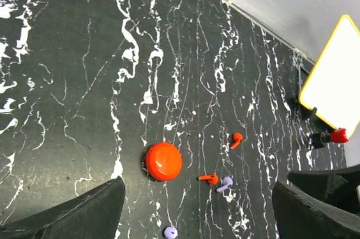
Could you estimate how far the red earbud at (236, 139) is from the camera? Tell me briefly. 43.3 cm or so.
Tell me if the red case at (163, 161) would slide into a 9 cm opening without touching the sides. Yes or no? Yes.
